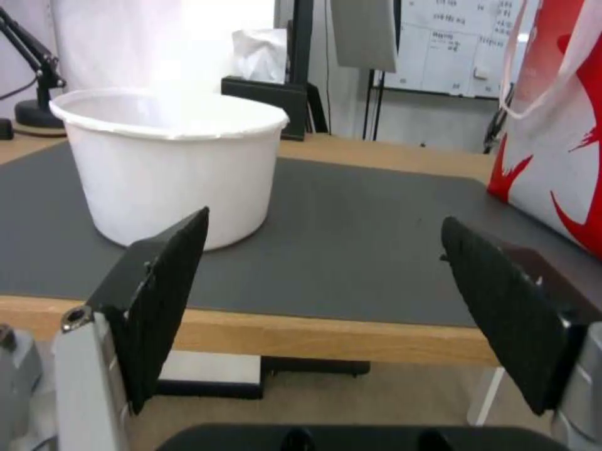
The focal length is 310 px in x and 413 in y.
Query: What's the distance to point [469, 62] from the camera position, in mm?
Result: 2757
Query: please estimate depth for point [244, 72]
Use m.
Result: 0.76
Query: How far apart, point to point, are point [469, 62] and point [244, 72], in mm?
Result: 2746
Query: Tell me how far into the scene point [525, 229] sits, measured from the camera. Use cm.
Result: 43
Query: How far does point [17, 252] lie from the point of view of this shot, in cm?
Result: 28
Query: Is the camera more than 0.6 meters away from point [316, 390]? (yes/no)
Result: Yes
